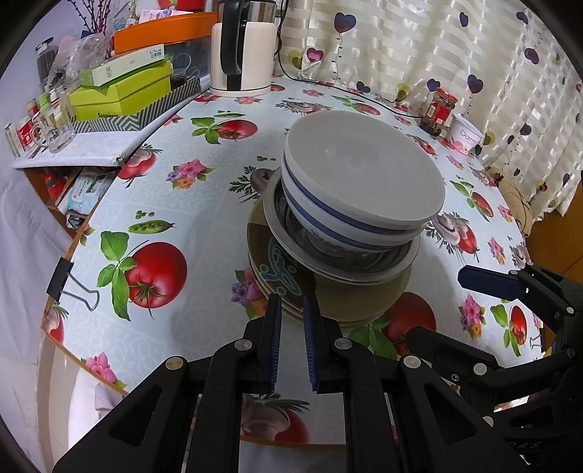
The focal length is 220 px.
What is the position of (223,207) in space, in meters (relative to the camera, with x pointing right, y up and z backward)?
(-0.070, 0.039, -0.228)

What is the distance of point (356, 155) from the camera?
0.494ft

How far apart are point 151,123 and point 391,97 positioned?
2.133 feet

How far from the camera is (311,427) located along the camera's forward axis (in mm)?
128

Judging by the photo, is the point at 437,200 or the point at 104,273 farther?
the point at 104,273

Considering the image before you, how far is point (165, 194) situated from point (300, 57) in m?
0.535

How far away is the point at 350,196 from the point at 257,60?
43.3 centimetres

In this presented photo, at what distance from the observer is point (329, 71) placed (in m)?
0.492

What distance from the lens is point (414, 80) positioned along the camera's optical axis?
0.442m

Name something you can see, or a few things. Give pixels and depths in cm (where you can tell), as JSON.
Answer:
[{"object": "binder clip", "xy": [69, 284]}, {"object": "kettle", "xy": [244, 51]}, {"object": "steel bowl", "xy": [350, 258], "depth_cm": 14.5}, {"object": "red-lidded jar", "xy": [437, 111], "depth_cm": 40.4}]

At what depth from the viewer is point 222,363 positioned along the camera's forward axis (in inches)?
2.63

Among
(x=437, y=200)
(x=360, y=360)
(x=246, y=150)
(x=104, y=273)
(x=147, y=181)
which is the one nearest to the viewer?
(x=360, y=360)

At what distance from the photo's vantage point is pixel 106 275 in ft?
0.546

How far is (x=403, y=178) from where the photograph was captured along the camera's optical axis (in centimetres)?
13.5

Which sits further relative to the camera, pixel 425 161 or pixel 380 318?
pixel 380 318

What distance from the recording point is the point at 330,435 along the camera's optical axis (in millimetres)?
124

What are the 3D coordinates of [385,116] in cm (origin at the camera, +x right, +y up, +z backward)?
(23.7, 31.9, -45.6)

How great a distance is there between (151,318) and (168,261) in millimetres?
56
